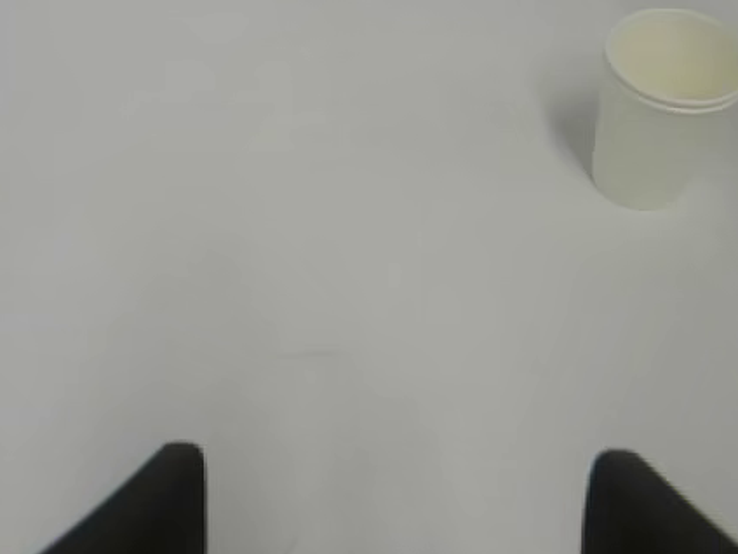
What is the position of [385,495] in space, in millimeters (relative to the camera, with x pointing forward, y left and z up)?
(364, -7, -92)

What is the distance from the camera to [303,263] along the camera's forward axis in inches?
17.38

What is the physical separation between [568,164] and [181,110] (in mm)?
231

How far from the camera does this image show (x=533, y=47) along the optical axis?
1.807 ft

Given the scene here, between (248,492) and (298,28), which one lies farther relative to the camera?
(298,28)

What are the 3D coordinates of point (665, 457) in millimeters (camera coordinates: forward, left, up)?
(372, -129, -78)

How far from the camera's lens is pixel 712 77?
0.409m

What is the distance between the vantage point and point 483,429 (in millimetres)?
382

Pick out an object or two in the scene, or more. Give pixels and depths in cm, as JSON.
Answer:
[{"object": "paper cup", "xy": [660, 107], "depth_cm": 38.4}]

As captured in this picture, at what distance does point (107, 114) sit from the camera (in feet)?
1.684

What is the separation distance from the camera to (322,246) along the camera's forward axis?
0.449 meters

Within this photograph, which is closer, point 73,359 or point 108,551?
point 108,551

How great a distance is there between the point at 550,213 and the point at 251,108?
190mm

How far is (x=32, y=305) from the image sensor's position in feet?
1.400

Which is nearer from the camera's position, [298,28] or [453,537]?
[453,537]

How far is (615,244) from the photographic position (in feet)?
1.469

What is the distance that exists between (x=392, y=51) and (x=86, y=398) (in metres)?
0.291

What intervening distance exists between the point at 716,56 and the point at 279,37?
0.276 m
